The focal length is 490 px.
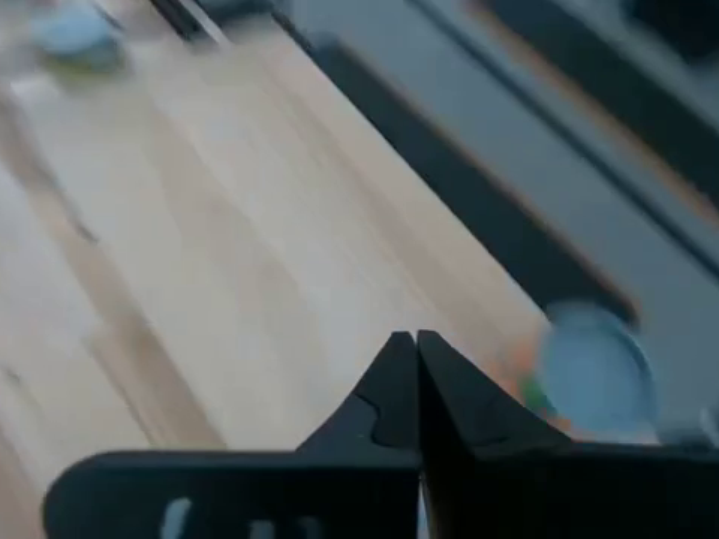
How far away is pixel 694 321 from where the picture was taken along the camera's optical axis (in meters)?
1.578

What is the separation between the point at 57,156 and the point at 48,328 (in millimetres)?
166

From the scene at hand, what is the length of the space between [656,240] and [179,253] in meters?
1.850

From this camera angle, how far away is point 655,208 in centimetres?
179.5

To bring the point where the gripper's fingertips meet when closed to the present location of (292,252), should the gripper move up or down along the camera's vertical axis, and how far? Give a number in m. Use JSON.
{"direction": "up", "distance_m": 0.030}

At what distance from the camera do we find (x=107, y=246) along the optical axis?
0.952 feet

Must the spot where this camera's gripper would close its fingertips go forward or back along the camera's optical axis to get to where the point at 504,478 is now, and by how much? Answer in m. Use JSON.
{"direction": "back", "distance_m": 0.056}

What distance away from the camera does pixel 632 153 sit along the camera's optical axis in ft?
6.306

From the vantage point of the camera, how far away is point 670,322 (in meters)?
1.558

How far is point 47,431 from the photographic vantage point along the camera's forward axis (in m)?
0.367

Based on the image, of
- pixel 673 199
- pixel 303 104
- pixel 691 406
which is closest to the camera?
pixel 303 104

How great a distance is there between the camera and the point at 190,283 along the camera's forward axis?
0.287 m

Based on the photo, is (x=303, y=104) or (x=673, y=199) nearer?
(x=303, y=104)

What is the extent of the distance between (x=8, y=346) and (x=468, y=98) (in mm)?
1834

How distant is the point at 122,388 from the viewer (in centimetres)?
39.1

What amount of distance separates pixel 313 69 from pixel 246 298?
0.214 m

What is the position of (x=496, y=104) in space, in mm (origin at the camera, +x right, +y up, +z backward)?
(542, 655, -1923)

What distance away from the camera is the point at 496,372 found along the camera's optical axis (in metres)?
0.294

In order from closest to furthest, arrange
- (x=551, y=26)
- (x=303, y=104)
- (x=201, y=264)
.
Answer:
1. (x=201, y=264)
2. (x=303, y=104)
3. (x=551, y=26)

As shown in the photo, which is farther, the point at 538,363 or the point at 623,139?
the point at 623,139

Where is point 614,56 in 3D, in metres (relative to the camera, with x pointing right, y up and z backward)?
(1.181, 0.988, -2.236)

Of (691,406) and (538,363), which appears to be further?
(691,406)

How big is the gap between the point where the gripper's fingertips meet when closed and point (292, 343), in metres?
0.180

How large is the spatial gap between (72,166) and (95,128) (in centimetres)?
3.7

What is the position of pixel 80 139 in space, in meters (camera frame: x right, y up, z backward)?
(-0.188, 0.087, -0.325)

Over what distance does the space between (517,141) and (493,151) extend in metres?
0.130

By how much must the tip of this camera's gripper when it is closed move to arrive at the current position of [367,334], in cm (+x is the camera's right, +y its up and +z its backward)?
(-0.6, -2.0, -18.2)
